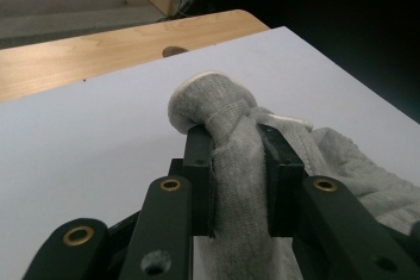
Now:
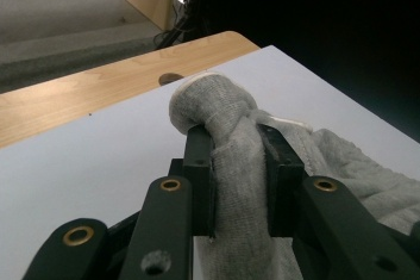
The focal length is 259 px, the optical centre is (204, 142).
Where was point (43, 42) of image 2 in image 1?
[40, 19]
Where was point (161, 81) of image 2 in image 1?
[164, 54]
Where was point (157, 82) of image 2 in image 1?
[160, 55]
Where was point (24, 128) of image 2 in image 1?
[8, 91]
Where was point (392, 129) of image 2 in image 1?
[408, 120]
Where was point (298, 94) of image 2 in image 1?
[311, 78]
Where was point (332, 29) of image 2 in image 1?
[343, 19]
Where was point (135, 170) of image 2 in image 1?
[132, 144]
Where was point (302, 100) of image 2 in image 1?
[316, 84]
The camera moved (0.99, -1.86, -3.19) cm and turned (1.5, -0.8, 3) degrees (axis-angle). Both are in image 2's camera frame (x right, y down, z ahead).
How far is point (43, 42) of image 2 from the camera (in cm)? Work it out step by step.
Match in image 1: (40, 19)
Lens distortion: small
Without the rotation = (40, 19) rotated by (-1.5, 0.8, -3) degrees = (41, 37)
Parallax in y = 37 - 42 = -5 px, too small to triangulate
Depth by eye: about 145.4 cm
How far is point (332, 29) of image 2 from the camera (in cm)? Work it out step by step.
Match in image 1: (343, 19)
Lens distortion: small
Without the rotation = (343, 19) rotated by (-1.5, 0.8, -3) degrees = (339, 19)
Parallax in y = 19 - 29 = -10 px
Pixels from centre = 19 - 142 = -123 px
Depth = (focal length * move down - pixels from centre * move ahead) / parallax = (259 * (-1.86) - (-123) * (-3.19)) / (-10) = (-481.74 - 392.37) / (-10) = -874.11 / (-10) = 87.4 cm
